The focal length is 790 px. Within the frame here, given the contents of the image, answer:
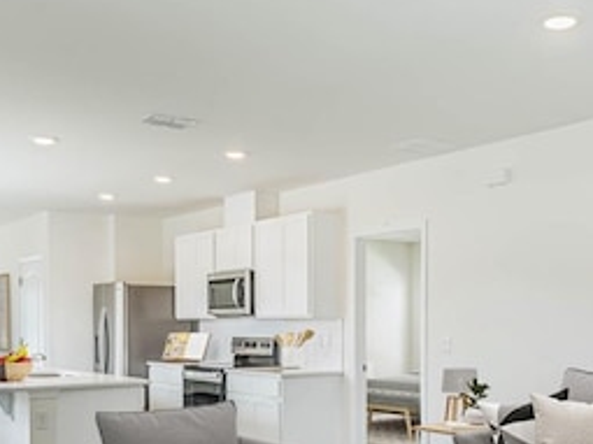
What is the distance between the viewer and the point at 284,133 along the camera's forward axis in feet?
16.7

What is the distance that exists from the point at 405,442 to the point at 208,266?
8.83 feet

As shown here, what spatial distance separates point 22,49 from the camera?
375cm

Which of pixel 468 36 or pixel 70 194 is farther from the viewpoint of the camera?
pixel 70 194

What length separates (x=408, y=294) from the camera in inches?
407

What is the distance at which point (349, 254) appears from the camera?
255 inches

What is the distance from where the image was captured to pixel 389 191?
610cm

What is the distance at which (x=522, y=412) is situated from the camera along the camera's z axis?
3.91 meters

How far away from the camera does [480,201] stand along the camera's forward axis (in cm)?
529

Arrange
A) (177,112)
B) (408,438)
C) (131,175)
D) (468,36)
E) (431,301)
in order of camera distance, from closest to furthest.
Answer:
(468,36) < (177,112) < (431,301) < (131,175) < (408,438)

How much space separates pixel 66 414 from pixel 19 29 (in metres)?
2.66

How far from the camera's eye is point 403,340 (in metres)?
10.2

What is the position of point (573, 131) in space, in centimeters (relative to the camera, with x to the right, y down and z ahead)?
(167, -55, 468)

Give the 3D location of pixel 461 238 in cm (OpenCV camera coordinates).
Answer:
(115, 11, 540)

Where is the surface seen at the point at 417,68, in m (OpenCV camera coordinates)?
(0.58, -0.71, 3.79)

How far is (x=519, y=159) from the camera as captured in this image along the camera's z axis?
501 centimetres

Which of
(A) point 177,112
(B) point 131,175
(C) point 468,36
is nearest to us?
(C) point 468,36

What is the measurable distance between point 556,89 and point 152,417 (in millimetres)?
2571

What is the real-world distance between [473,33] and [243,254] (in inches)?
165

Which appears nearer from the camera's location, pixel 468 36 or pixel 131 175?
pixel 468 36

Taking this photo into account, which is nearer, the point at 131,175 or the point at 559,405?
the point at 559,405

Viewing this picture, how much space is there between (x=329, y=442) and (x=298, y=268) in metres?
1.44

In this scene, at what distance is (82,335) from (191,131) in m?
4.71
